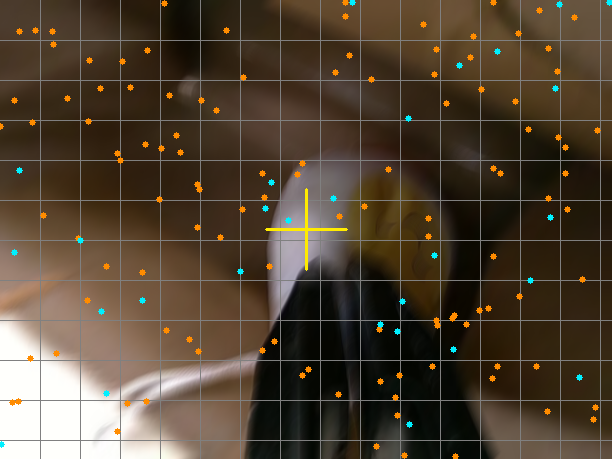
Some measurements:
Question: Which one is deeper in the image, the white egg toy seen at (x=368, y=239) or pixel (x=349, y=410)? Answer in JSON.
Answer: {"answer": "white egg toy seen at (x=368, y=239)"}

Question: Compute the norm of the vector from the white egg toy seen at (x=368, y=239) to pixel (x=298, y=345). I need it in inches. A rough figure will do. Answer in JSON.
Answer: {"answer_in": 2}

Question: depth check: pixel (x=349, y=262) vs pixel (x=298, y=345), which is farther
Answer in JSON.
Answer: {"answer": "pixel (x=349, y=262)"}

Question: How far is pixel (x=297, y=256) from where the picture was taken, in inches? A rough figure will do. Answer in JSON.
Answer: {"answer_in": 4}

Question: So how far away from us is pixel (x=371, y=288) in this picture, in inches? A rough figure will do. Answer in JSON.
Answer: {"answer_in": 3}

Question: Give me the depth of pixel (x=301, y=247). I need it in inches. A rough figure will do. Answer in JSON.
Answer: {"answer_in": 4}

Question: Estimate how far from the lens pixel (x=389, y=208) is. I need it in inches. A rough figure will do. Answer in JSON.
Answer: {"answer_in": 5}

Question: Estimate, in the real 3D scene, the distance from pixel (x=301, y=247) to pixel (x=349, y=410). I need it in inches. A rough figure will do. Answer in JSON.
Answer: {"answer_in": 2}

